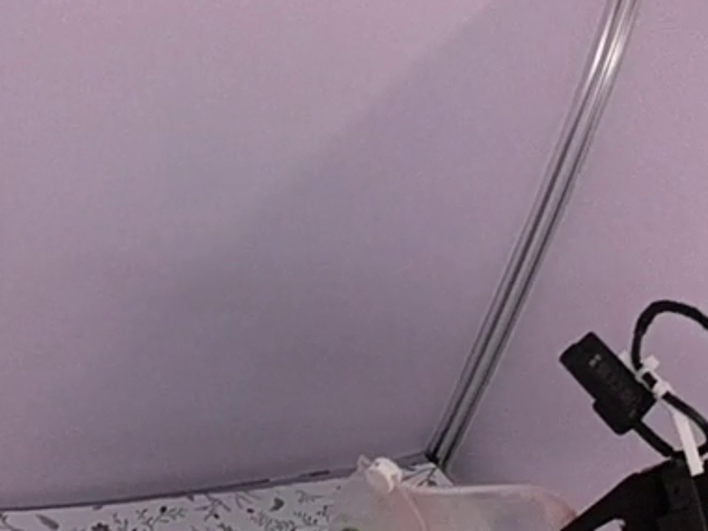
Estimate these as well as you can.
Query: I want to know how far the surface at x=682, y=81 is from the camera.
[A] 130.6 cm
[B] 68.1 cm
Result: B
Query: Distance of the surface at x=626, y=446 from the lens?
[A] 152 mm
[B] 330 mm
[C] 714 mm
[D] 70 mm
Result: C
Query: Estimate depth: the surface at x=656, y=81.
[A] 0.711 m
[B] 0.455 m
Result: A
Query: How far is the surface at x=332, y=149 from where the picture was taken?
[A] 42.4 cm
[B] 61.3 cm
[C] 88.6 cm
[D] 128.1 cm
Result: B
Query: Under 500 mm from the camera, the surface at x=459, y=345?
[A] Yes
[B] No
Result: B
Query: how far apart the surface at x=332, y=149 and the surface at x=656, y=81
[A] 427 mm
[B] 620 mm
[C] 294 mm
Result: A
